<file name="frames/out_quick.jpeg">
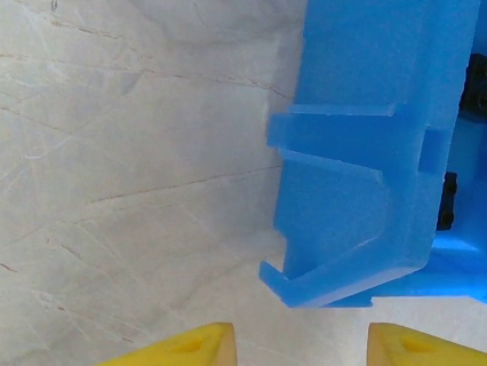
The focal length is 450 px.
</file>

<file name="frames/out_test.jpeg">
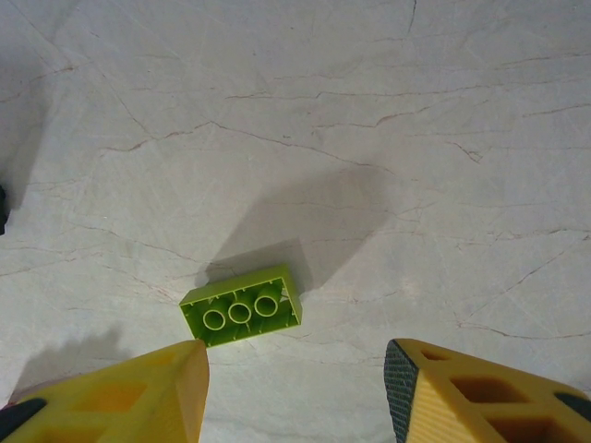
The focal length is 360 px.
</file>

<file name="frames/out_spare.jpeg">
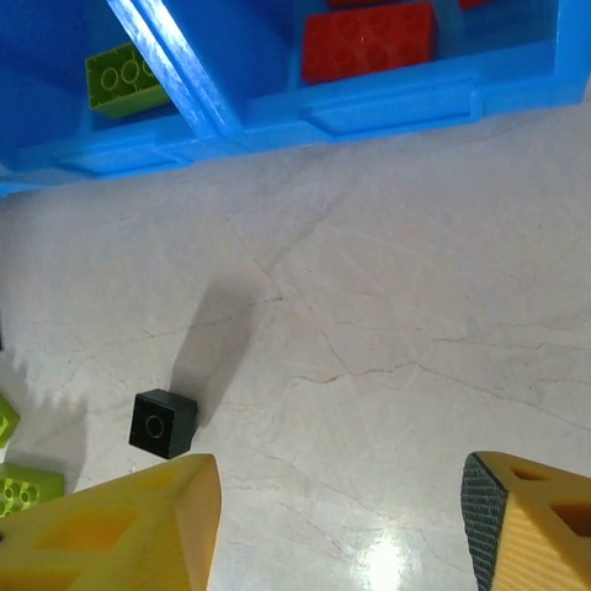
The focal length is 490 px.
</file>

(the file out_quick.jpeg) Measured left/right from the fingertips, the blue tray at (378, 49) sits 2.5 centimetres to the right.
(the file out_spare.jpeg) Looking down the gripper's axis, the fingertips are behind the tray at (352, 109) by 15.0 centimetres.
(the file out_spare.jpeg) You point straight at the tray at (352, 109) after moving 0.6 centimetres to the right and 5.4 centimetres up.
